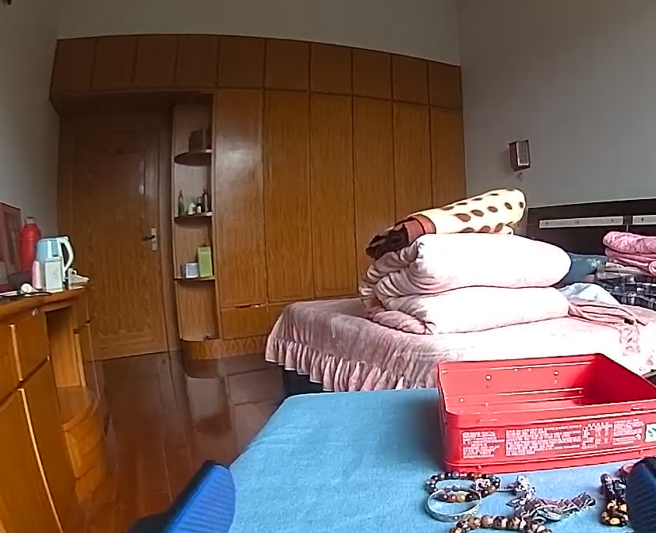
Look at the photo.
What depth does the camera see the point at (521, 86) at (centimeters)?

368.1 cm.

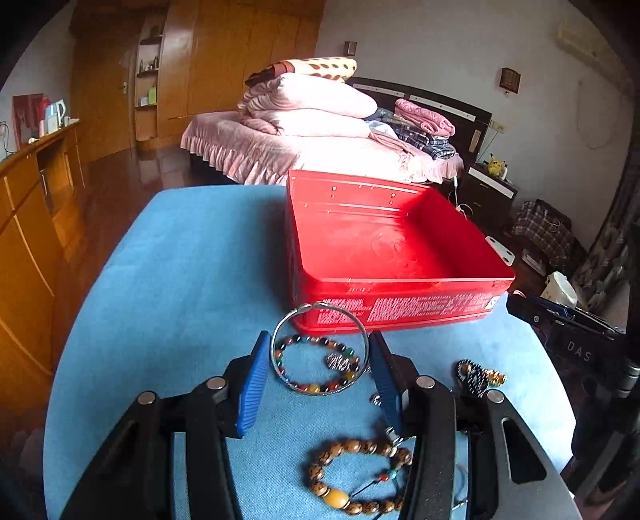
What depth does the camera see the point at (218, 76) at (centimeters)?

221.1 cm.

